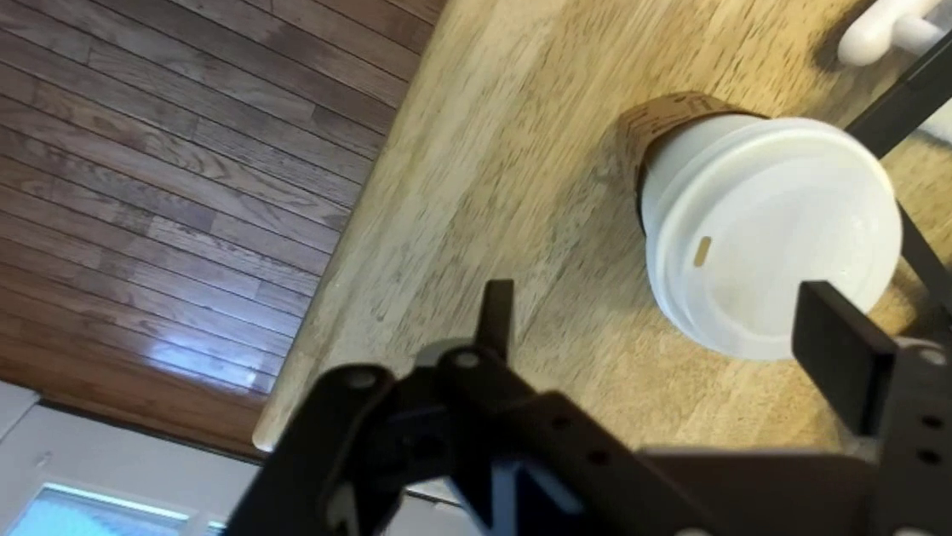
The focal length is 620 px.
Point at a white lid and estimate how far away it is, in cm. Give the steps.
Pixel: (786, 245)
Edge pixels: (665, 313), (884, 174)
Apparent span = sqrt((884 - 665)^2 + (313 - 174)^2) = 259 px
True span ≈ 8.3 cm
Distance = focal length * true span / apparent span = 620 * 8.3 / 259 = 19.9 cm
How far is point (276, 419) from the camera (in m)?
0.37
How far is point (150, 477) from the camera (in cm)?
141.7
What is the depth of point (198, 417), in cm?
153.1
